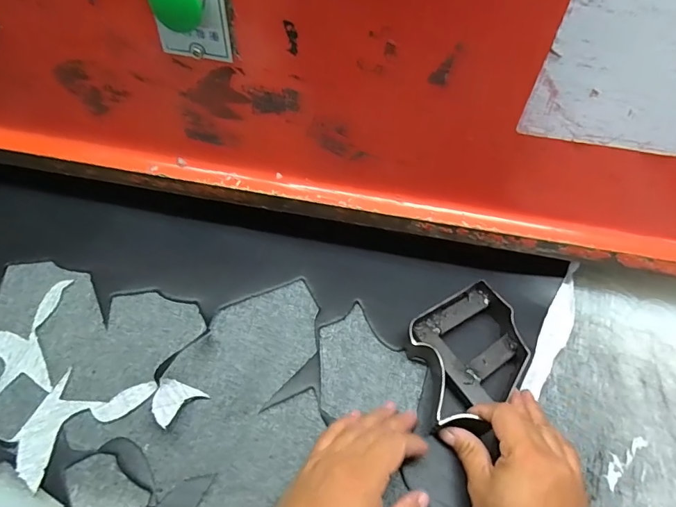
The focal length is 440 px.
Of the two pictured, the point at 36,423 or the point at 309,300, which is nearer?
the point at 36,423

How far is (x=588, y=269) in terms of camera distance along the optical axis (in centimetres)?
50.7

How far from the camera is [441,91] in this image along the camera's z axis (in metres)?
0.358

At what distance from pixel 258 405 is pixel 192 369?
0.072m

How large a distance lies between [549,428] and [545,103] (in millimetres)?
267

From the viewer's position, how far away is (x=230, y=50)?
0.360m

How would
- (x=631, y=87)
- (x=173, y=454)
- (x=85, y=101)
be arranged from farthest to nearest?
(x=85, y=101) > (x=173, y=454) > (x=631, y=87)

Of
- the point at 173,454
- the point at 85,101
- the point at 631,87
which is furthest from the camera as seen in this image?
the point at 85,101

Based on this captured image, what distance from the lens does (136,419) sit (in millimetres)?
377

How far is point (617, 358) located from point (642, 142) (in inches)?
8.43

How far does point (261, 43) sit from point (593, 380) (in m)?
0.429

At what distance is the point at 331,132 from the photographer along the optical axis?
1.336ft

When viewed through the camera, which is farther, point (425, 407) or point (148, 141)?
point (148, 141)

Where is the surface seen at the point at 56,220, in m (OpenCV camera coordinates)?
(-0.329, -0.039, 0.518)

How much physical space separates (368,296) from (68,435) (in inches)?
11.57

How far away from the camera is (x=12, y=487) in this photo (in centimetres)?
34.6

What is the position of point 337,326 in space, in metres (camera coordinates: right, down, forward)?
(-0.001, 0.073, 0.443)

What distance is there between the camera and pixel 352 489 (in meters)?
0.304

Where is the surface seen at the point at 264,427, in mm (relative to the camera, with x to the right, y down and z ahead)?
(-64, 150, 381)

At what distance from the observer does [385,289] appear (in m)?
0.478

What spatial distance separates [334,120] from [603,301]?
35.1cm

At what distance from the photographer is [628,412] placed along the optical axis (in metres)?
0.403

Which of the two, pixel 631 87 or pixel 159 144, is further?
pixel 159 144
